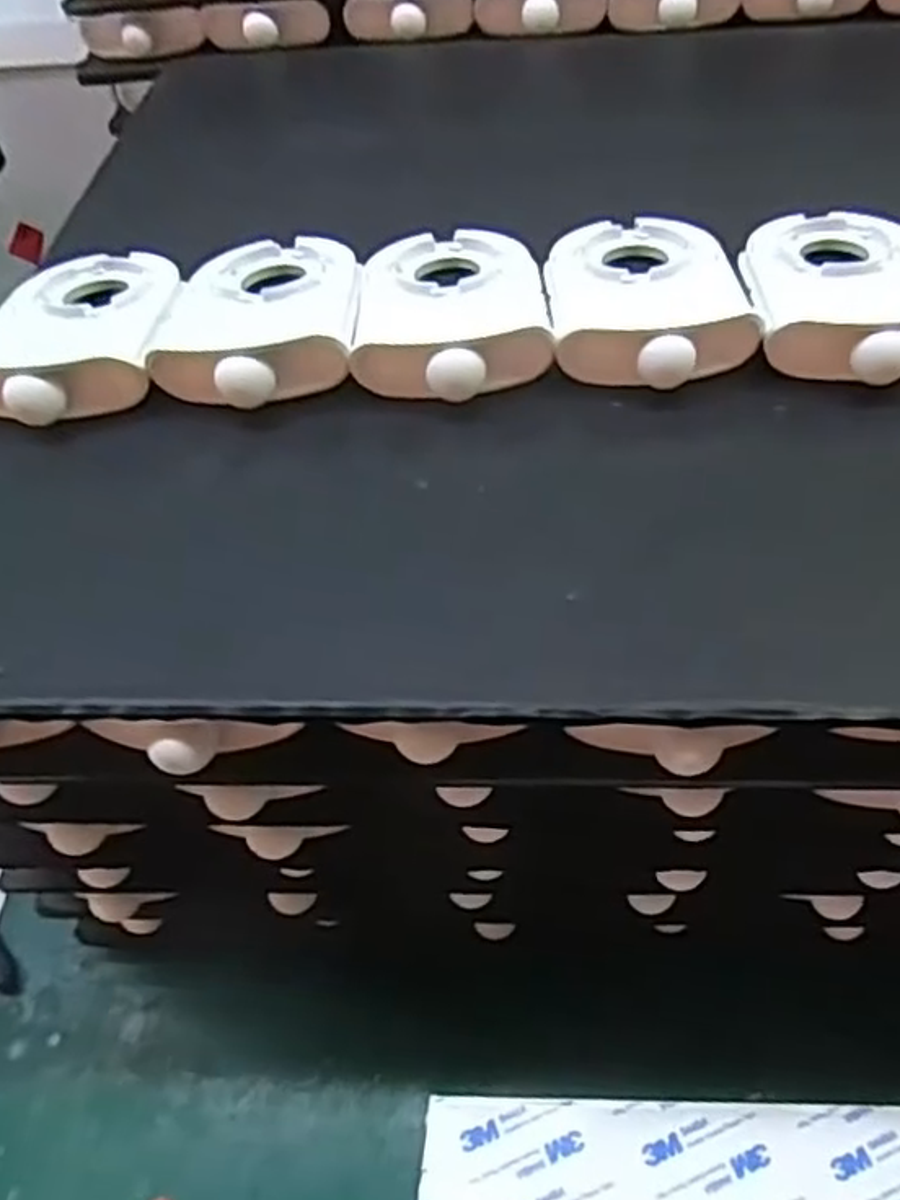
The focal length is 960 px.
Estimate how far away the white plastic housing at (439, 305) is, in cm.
29.1
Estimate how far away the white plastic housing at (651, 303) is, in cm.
28.9
